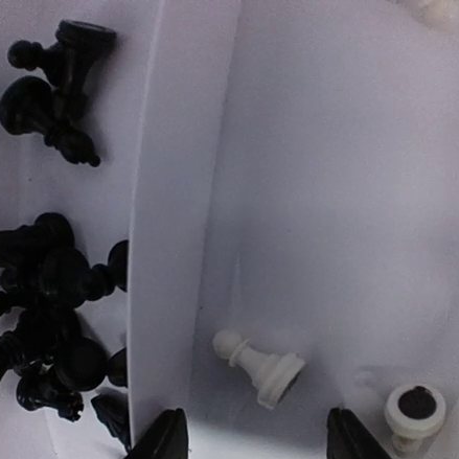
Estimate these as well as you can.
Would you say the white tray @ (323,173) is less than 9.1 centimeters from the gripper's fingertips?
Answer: yep
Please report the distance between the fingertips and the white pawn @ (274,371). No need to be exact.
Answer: 0.02 meters
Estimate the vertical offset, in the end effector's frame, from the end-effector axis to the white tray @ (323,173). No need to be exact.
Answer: 0.07 meters up
